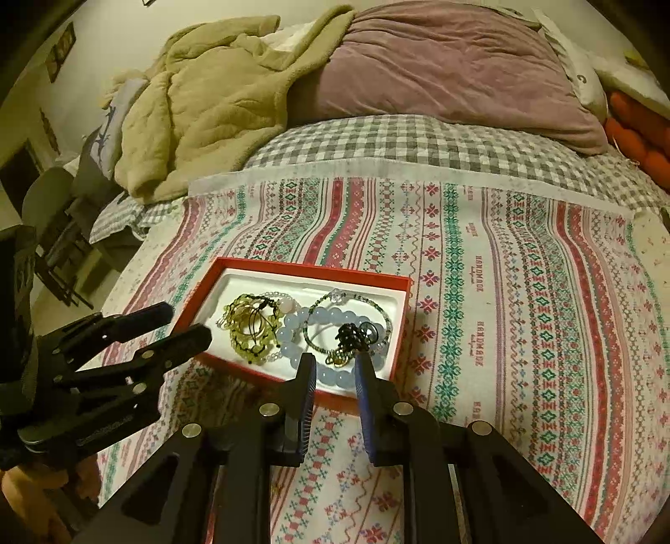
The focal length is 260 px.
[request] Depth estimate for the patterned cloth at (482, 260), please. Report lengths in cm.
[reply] roughly 22.5 cm
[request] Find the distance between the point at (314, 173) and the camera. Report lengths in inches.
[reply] roughly 13.2 in
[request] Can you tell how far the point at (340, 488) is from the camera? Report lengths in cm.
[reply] roughly 14.6 cm
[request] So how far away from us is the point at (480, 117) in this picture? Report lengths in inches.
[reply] roughly 14.7 in
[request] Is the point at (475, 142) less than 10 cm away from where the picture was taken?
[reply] no
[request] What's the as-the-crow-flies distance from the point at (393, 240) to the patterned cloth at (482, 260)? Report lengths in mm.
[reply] roughly 96 mm
